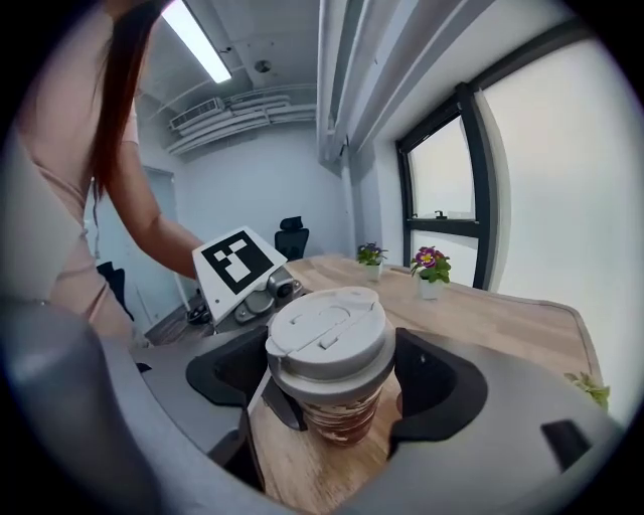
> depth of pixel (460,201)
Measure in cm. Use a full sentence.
Relative to the camera, pixel (460,201) sits at a depth of 82.8 cm.
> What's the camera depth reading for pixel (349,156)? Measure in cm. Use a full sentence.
The estimated depth of pixel (349,156) from the camera is 192.9 cm.
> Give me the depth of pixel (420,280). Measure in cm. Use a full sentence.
The camera is separated from pixel (420,280) by 40.1 cm.
